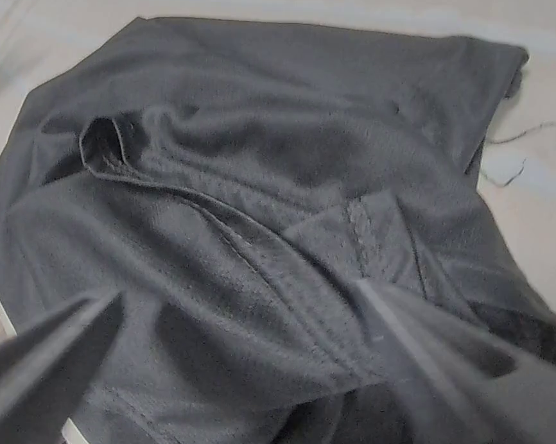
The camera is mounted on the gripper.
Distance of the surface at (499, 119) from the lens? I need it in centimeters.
13.4 cm
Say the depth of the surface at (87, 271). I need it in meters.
0.147 m
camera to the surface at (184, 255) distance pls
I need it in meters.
0.140 m
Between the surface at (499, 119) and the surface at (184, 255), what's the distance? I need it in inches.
6.0 in
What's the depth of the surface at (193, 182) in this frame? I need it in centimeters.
14.7 cm
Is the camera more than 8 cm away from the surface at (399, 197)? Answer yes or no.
yes
